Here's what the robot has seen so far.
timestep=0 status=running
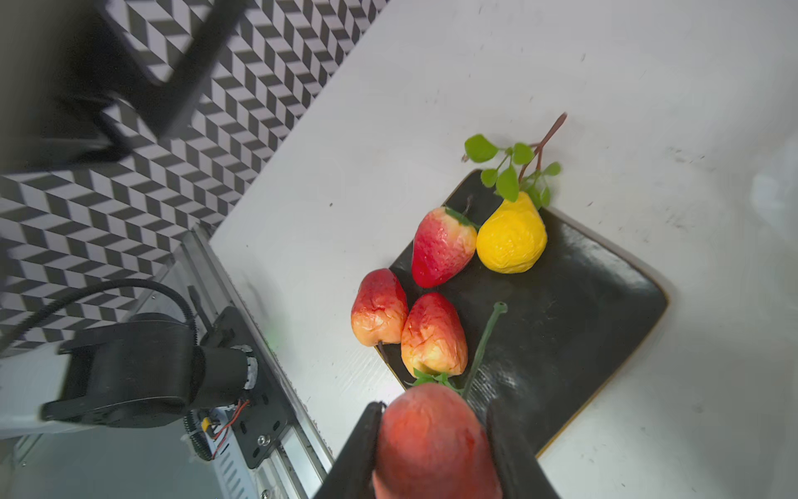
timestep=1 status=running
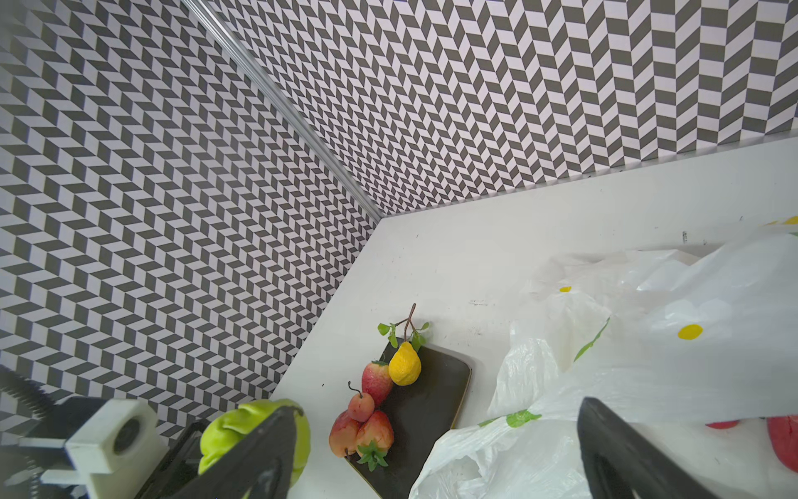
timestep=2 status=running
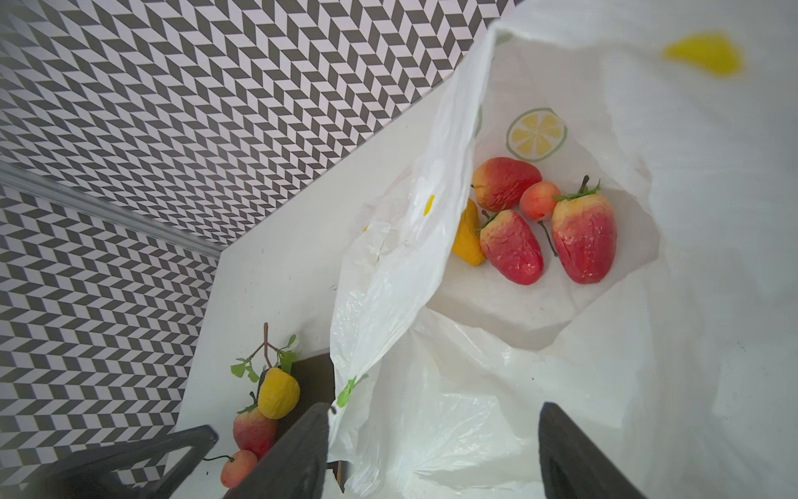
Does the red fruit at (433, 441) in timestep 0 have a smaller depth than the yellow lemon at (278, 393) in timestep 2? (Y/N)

Y.

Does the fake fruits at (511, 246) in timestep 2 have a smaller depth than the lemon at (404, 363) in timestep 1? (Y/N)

Y.

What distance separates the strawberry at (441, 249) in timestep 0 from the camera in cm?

25.0

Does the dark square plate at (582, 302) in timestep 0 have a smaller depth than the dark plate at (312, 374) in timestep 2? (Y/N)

Y.

